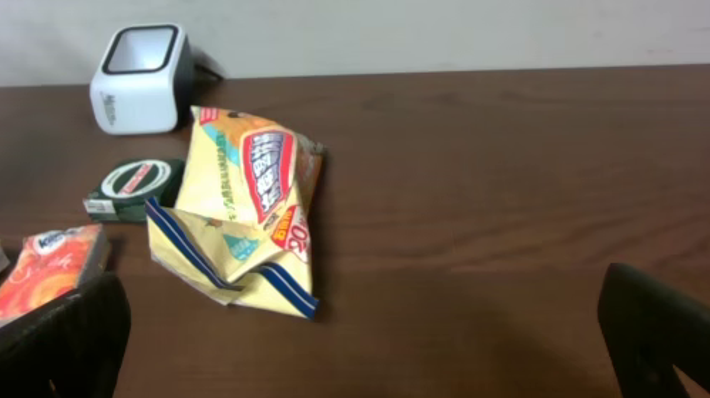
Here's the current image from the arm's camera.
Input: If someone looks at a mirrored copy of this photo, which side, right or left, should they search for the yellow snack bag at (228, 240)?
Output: Right
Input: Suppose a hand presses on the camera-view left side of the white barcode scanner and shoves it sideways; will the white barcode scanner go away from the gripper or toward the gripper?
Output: Toward the gripper
